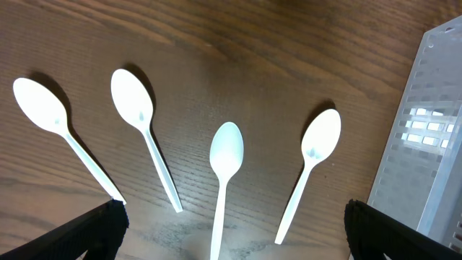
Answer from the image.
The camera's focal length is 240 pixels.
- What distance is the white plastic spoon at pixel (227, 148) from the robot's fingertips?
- The white plastic spoon at pixel (227, 148) is 0.166 m away.
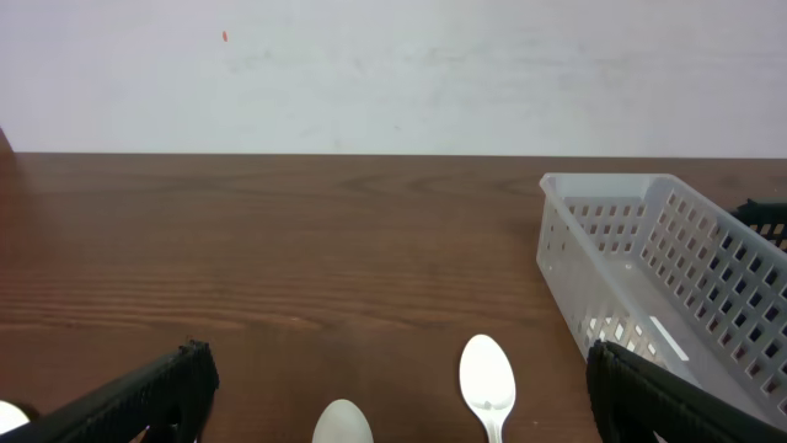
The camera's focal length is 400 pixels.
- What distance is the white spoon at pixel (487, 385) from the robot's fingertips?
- The white spoon at pixel (487, 385) is 0.199 m away.
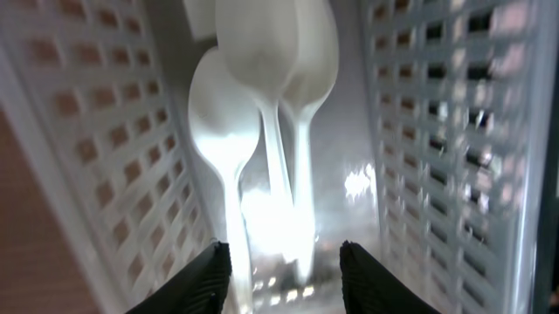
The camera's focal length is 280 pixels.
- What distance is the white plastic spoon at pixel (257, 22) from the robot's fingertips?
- The white plastic spoon at pixel (257, 22) is 0.105 m away.
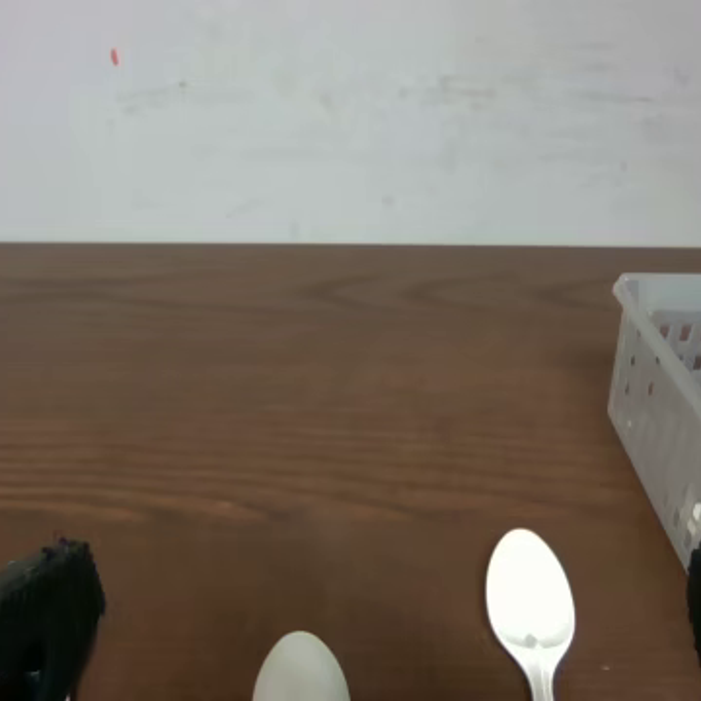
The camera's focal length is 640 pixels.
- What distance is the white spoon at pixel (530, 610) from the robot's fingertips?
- The white spoon at pixel (530, 610) is 0.199 m away.
